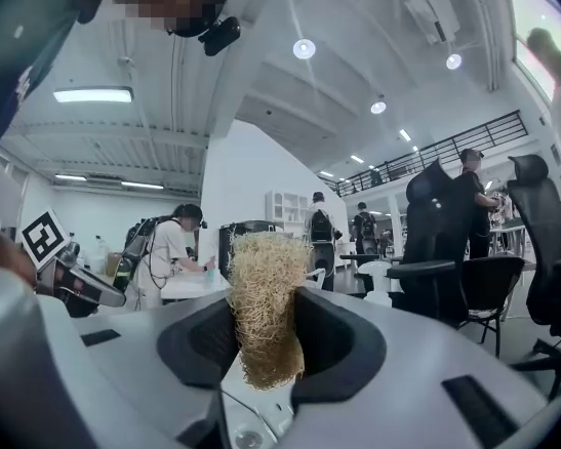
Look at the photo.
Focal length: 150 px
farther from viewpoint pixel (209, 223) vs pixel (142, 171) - Pixel (142, 171)
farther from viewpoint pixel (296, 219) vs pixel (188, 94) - Pixel (296, 219)
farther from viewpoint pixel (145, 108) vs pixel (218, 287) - Pixel (145, 108)
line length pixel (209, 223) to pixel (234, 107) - 1.4 m
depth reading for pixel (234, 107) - 1.5 m
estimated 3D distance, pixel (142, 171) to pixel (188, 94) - 2.9 m
